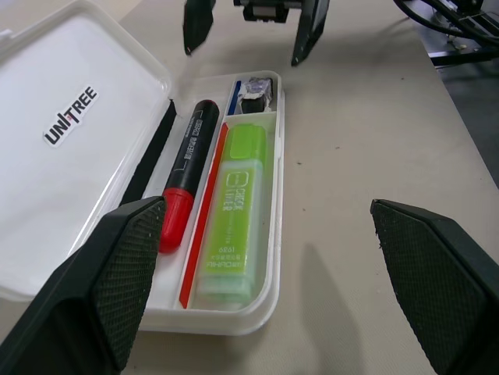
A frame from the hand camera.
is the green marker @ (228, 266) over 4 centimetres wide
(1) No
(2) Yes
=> (1)
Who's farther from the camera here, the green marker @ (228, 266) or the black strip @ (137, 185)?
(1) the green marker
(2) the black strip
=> (2)
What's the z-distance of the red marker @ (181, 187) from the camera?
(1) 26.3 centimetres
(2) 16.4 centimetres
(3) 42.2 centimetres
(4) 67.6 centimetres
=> (2)
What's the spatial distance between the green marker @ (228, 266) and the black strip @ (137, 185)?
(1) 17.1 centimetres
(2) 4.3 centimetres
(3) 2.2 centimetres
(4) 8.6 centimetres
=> (4)
